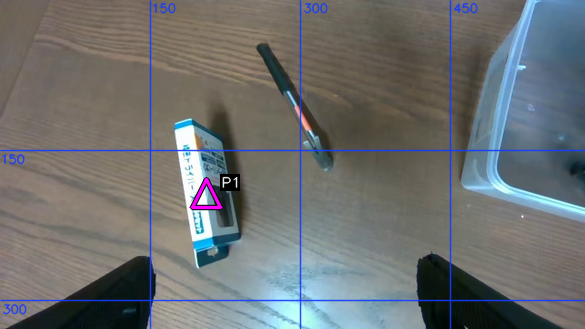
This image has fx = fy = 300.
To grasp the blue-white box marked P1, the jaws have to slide left.
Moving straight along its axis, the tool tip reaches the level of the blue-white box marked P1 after 18.0cm.
